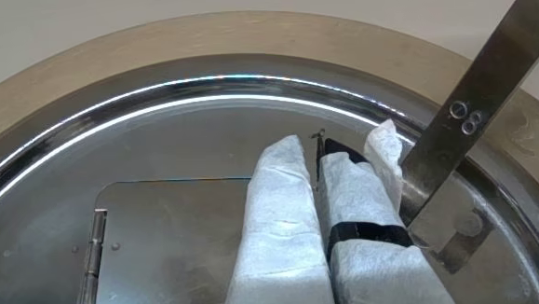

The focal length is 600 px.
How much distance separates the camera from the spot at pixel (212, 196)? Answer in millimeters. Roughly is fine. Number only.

204

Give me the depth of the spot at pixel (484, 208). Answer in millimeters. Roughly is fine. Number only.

192

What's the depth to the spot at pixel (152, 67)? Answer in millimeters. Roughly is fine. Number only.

231

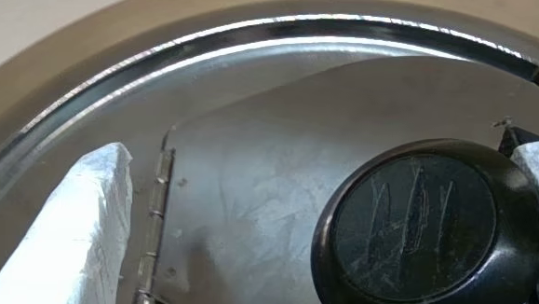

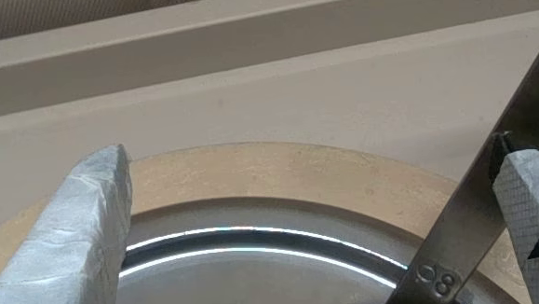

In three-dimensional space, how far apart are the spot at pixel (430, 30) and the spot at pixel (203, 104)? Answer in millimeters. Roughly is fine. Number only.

99

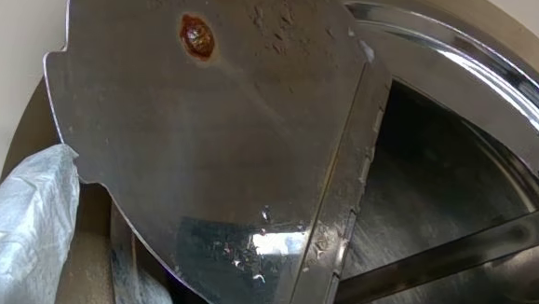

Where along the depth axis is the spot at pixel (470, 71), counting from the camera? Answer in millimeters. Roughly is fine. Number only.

267

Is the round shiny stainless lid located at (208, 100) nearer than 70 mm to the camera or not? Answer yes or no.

No

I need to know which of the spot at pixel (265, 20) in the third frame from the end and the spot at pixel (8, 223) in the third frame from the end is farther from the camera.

spot at pixel (265, 20) in the third frame from the end

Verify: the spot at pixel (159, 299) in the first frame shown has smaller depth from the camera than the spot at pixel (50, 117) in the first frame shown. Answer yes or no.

Yes

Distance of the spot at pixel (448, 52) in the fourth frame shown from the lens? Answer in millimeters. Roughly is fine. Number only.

265

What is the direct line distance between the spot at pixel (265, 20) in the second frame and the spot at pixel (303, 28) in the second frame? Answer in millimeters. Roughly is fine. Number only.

13

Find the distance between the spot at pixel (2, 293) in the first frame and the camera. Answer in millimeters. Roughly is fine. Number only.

190

